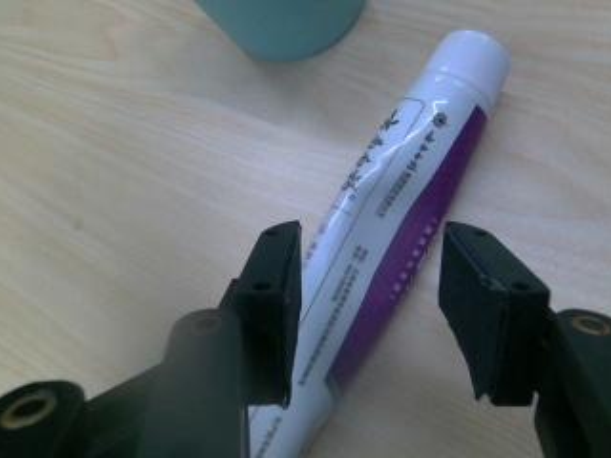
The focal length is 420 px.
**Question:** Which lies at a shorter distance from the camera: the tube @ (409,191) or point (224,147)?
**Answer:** the tube @ (409,191)

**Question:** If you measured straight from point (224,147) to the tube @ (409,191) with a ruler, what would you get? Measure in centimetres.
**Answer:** 9.2 cm

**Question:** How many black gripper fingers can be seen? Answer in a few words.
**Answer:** Two

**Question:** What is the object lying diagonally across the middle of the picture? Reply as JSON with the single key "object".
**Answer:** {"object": "white and purple squeeze tube"}

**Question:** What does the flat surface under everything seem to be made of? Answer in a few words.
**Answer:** Light-coloured wood or wood laminate

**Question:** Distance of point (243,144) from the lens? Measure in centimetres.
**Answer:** 18.5 cm

